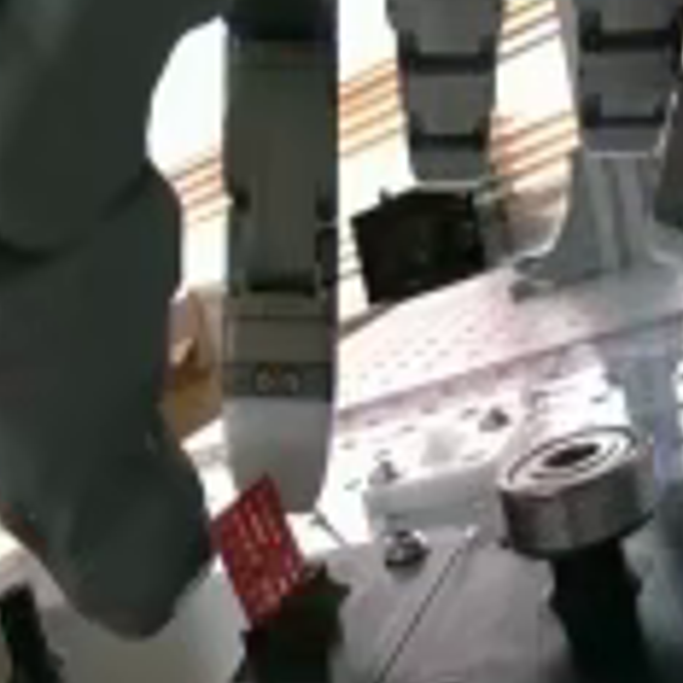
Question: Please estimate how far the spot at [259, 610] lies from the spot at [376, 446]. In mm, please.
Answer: Around 154 mm, point to point.

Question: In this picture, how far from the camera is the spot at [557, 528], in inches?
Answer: That's 4.3 in.

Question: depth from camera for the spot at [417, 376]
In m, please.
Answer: It's roughly 0.409 m from the lens.

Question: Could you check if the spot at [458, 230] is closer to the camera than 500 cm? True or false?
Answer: True.

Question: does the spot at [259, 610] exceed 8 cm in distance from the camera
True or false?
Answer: True.

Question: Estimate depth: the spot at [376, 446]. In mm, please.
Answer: 293 mm.

